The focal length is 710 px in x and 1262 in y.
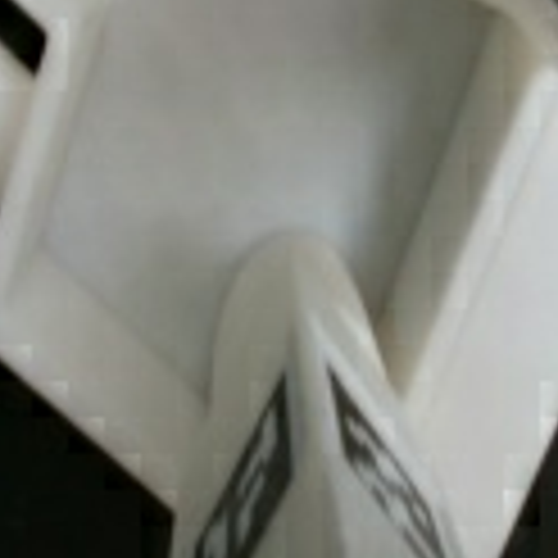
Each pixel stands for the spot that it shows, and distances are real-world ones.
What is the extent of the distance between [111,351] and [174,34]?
1.43 inches

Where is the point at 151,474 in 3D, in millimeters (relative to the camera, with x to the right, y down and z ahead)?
(-22, 19, 125)

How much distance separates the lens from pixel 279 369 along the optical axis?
0.10m

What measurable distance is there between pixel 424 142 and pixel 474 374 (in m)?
0.03

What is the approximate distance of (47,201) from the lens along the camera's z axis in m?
0.14

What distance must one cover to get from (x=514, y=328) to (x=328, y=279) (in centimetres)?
3.3

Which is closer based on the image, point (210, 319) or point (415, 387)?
point (415, 387)

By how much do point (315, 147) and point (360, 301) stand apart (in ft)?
0.07

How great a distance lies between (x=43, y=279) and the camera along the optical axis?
13.6 centimetres

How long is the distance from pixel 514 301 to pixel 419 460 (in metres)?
0.03

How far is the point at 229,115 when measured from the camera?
0.14 metres

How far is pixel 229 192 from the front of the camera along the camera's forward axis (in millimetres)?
145

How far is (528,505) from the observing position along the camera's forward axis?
0.529 feet

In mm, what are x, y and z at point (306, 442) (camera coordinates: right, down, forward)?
(3, 10, 81)

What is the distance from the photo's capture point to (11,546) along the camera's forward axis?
154mm

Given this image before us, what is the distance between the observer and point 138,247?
14.5 centimetres

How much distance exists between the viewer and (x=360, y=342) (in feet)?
0.40

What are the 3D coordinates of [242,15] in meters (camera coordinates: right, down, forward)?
(-0.007, -0.028, 0.139)

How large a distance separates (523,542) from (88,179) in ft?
0.35
